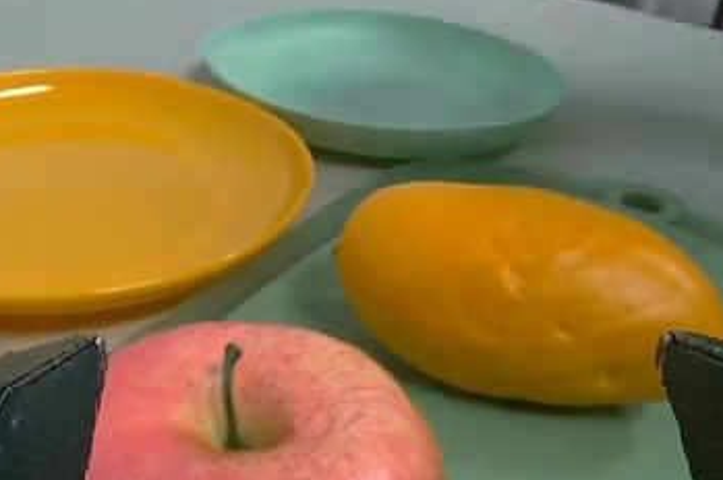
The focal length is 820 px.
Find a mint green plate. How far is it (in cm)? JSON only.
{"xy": [386, 85], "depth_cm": 46.9}
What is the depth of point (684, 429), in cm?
9.6
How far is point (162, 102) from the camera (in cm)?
39.1
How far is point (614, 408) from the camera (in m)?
0.238
